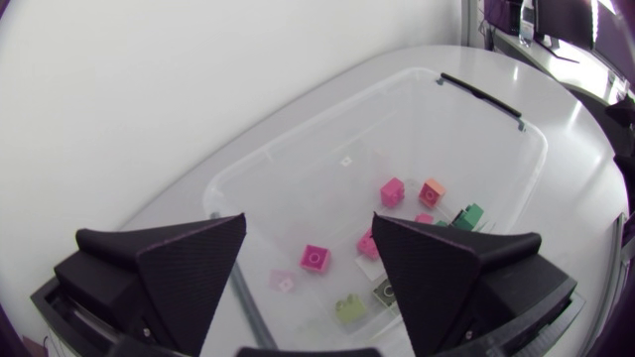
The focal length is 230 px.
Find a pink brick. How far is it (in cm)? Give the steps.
Position in the image: (393, 187)
Opposite edges: (382, 203), (402, 183)
Apparent size = sqrt((402 - 382)^2 + (203 - 183)^2) = 28 px
Real size ≈ 4.0 cm
Distance = focal length * real size / apparent size = 230 * 4.0 / 28 = 32.9 cm
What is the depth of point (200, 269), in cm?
6.5
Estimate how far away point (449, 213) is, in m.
0.277
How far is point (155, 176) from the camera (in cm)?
46.3
